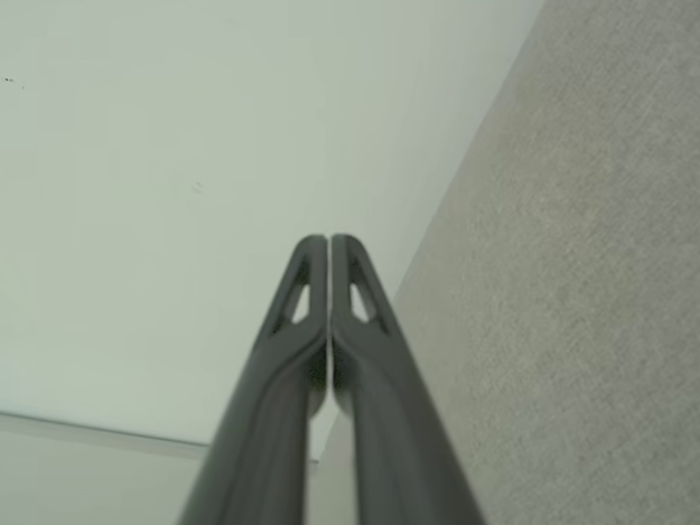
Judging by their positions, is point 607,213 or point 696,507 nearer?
point 696,507

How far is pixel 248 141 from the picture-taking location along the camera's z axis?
0.67 m

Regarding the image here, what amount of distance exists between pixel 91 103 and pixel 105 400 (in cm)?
60.6

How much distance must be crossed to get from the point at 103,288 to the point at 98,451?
0.33 m

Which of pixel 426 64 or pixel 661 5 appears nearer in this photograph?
pixel 661 5

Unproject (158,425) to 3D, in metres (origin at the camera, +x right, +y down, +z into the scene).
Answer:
(-0.372, 0.315, 1.066)

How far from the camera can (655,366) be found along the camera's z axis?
0.682 feet

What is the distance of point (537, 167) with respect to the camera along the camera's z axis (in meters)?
0.32

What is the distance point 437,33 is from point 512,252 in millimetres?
358

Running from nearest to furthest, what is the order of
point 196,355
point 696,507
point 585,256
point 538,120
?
point 696,507, point 585,256, point 538,120, point 196,355

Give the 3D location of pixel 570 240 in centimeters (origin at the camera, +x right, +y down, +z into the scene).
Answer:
(10.7, -1.2, 27.1)

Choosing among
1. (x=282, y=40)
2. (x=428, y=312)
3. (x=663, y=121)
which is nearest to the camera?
(x=663, y=121)

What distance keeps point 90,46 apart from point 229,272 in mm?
365

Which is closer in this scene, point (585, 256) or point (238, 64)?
point (585, 256)

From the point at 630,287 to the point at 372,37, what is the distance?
45.4 centimetres

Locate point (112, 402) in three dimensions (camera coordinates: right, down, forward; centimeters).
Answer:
(-44.5, 26.1, 102.2)

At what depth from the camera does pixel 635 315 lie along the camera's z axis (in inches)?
8.71

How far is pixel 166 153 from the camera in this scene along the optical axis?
685mm

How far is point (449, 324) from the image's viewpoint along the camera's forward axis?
392mm

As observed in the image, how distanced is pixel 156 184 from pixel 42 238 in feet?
0.70

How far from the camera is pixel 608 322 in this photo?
0.23 m

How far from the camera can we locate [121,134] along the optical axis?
2.184ft

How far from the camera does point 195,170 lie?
27.61 inches
